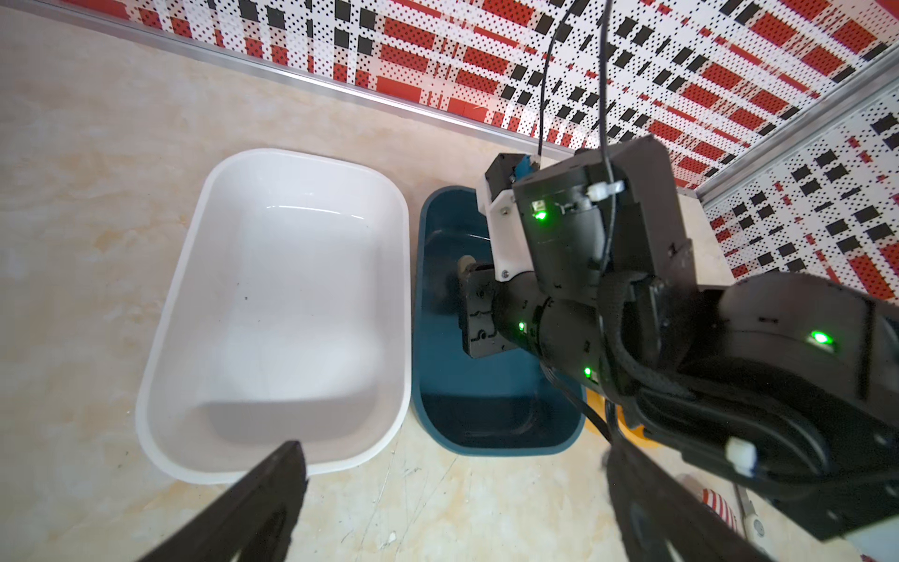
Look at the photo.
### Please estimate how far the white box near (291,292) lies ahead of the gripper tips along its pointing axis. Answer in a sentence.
Looking down the gripper's axis, the fingertips are behind the white box near (291,292) by 19.8 cm.

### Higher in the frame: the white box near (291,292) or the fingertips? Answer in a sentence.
The white box near (291,292) is higher in the frame.

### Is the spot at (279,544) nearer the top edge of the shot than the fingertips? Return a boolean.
False.

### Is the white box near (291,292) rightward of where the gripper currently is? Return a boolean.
false

